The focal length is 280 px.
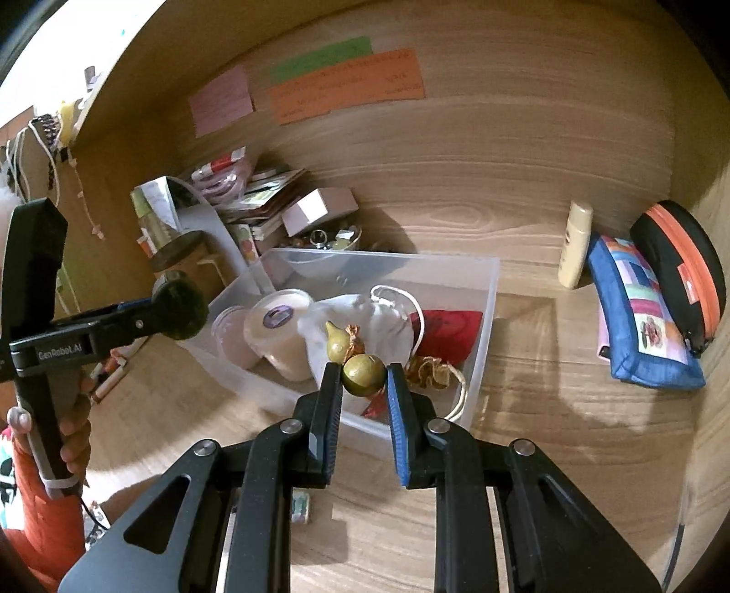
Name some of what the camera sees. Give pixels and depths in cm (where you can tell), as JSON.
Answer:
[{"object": "small olive gourd charm", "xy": [362, 369], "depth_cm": 11.3}, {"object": "round lidded tub", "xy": [278, 319], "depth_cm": 23.5}, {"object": "cream tube", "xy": [575, 244], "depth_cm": 23.5}, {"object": "white drawstring pouch", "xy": [365, 319]}]

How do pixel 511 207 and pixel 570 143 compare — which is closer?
pixel 570 143

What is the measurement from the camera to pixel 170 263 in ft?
0.980

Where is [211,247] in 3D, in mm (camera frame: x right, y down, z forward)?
(-212, -79, 355)

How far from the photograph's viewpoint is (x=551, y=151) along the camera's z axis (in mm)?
223

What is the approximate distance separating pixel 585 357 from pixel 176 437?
0.416 m

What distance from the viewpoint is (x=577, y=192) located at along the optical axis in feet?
0.770

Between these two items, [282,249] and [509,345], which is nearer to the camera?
[509,345]

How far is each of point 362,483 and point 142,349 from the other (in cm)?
40.6

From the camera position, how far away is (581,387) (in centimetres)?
18.2

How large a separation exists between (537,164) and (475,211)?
0.328ft

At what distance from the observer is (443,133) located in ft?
0.875

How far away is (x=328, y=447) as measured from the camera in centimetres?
6.9

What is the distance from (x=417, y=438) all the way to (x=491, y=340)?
0.685 feet

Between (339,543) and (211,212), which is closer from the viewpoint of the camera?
(339,543)

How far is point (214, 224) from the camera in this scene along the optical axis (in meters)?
0.324

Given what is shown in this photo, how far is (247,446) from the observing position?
0.069 metres

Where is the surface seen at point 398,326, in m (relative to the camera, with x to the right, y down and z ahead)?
(0.029, 0.017, 0.210)
